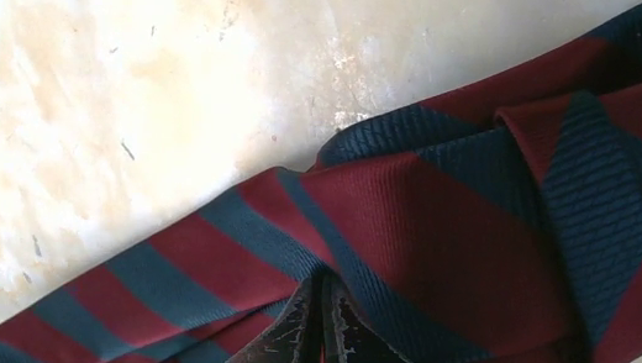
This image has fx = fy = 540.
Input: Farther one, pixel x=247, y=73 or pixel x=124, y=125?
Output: pixel x=124, y=125
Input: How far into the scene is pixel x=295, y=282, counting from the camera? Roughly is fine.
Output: 147mm
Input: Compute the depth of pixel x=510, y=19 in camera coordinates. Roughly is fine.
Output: 106mm
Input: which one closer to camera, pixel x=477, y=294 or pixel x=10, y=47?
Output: pixel x=477, y=294
